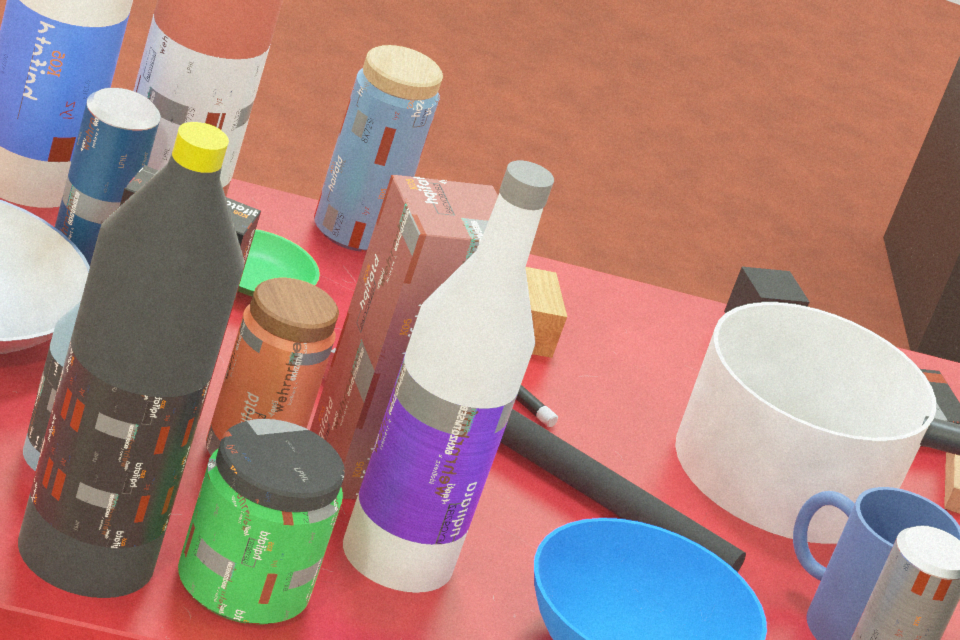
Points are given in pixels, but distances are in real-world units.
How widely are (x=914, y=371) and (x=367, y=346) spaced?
45.5 cm

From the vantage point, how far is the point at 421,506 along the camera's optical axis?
192.4 cm

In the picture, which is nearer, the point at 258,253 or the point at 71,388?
the point at 71,388

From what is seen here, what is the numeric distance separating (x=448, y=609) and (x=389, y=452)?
0.116 metres

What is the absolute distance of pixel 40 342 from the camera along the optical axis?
202.4 cm

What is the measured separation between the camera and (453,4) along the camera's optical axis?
15.677 ft

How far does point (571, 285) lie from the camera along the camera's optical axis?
93.01 inches

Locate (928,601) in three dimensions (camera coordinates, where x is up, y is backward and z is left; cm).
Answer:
(-18.1, -192.6, -28.8)

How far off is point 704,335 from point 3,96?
0.577 m

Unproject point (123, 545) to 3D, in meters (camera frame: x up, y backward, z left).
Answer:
(-0.139, -1.843, 0.219)

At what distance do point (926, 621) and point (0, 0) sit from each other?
268.3 cm

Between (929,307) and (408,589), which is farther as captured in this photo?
(929,307)

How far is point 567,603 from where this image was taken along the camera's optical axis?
1979 mm

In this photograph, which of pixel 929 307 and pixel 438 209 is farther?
pixel 929 307

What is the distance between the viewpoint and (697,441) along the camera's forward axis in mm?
2166

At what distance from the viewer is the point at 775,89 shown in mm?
4863

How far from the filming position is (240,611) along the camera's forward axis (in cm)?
187.0
